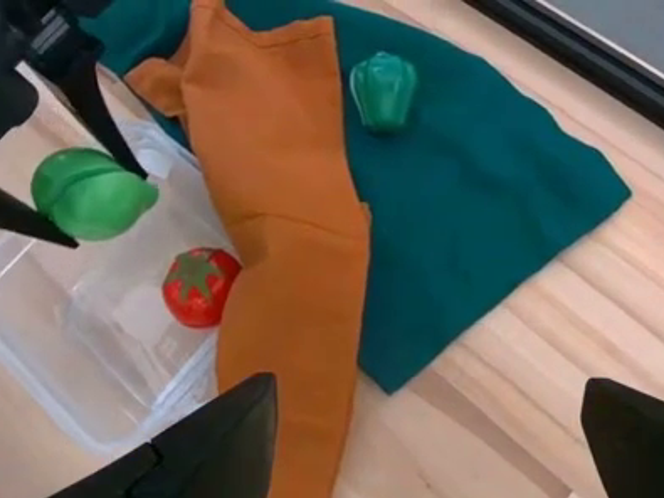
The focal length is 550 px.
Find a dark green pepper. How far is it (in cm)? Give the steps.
Position in the image: (384, 88)
Edges: (371, 129), (390, 54)
Size in pixels = √((390 − 371)² + (129 − 54)²) = 77 px
Actual size ≈ 5.4 cm
Depth = focal length × actual size ÷ size in pixels = 550 × 5.4 ÷ 77 = 38.6 cm
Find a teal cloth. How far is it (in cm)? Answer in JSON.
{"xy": [498, 187], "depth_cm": 39.5}
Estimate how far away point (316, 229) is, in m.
0.322
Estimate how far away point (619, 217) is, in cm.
38.6
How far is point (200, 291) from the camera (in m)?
0.344
